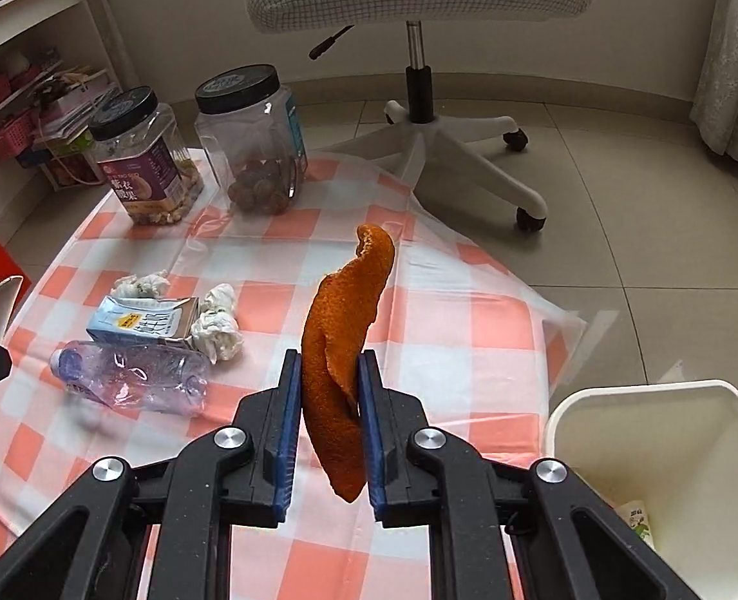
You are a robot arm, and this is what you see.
Estimate how far from the lens the carton at 146,321 is. Report lengths in metres. Number only. -> 0.334
How distant is the crushed bottle at 131,379 from the orange peel at 342,348 in metres? Number only. -> 0.249
distance camera the orange peel at 342,348
Report lengths in metres. Number only. -> 0.121
Report the depth value at the crushed bottle at 131,379. Report lengths in metres. Number only. -> 0.280
